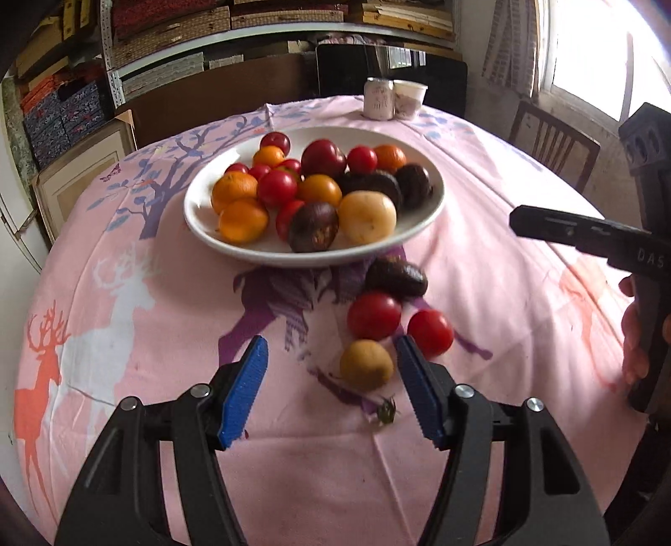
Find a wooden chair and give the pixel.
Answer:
[554, 143]

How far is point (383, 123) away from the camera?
1.447 ft

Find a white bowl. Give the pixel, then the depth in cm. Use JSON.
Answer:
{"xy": [315, 258], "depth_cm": 15.5}

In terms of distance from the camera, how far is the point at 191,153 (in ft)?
1.227

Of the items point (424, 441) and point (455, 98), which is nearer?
point (424, 441)

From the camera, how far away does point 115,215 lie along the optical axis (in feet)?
0.859

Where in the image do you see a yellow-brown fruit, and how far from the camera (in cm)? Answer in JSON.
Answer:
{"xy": [366, 364], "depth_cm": 12.6}

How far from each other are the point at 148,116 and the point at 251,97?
0.483 meters

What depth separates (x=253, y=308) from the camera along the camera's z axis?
17.2cm

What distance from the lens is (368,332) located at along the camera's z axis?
0.470ft

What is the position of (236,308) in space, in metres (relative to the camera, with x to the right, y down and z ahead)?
(-0.067, 0.022, 0.173)

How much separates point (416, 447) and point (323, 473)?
0.169 feet

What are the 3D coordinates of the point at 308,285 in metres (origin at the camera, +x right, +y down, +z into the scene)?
(-0.017, 0.007, 0.186)

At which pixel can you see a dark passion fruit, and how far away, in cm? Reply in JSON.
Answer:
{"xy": [394, 275], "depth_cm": 15.0}

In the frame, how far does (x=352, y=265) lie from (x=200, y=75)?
117.9 centimetres

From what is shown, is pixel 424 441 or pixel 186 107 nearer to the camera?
pixel 424 441

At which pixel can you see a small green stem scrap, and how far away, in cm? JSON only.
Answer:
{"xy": [386, 412], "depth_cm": 12.5}

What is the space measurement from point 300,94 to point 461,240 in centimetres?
115.4

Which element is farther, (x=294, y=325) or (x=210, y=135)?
(x=210, y=135)

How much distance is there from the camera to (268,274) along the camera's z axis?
0.630 feet

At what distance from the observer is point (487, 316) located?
16.5 centimetres

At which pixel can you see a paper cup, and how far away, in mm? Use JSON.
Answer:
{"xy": [409, 99], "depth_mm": 425}

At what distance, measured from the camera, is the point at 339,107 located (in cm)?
51.5
